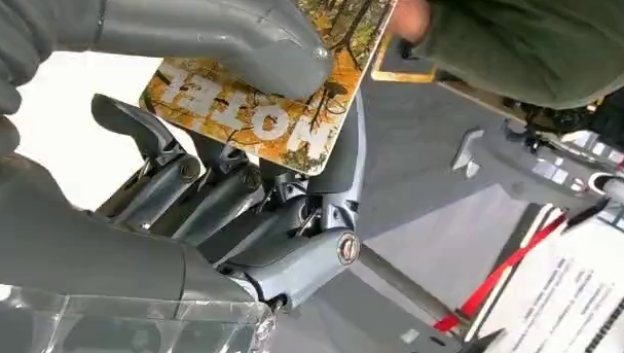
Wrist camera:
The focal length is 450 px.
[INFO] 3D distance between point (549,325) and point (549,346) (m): 0.32
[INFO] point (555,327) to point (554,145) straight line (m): 6.07
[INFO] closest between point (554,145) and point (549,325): point (554,145)
